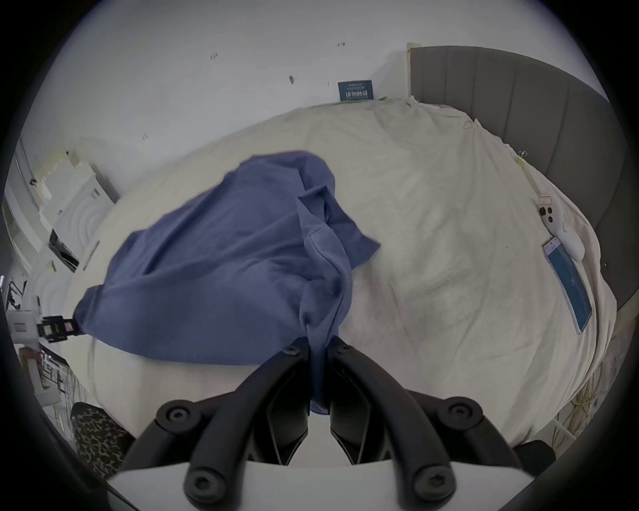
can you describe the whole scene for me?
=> a black gripper is pinching a piece of blue fabric that lies on a bed with a cream sheet, and another gripper seems to be at the fabric's left end. there's a grey padded headboard on the right, with a phone-like device and a small white item near it. a small dark blue box or card with white writing sits by the white wall at the back.
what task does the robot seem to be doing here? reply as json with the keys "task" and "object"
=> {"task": "folding or spreading out fabric", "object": "blue cloth"}
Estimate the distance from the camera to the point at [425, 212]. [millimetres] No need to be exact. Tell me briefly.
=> I'd say 215 mm.
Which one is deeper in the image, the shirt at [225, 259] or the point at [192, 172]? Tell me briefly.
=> That would be the point at [192, 172].
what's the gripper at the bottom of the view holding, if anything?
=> a bit of the blue cloth
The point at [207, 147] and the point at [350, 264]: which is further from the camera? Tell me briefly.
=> The point at [207, 147], by depth.
